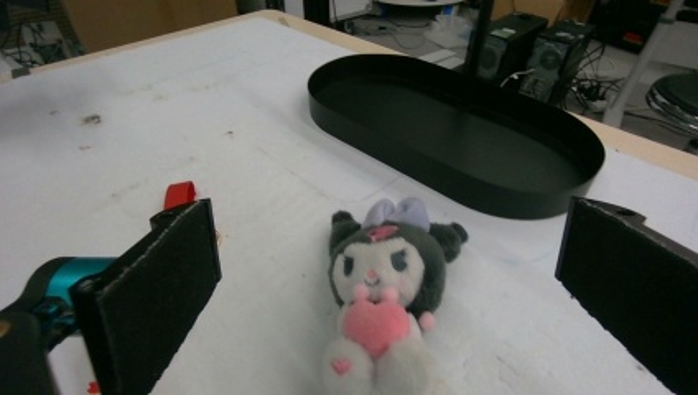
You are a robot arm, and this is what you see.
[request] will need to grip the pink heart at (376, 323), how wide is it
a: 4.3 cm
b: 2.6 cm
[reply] b
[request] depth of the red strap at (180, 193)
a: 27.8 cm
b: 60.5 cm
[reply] a
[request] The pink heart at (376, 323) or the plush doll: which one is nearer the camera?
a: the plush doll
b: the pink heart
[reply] b
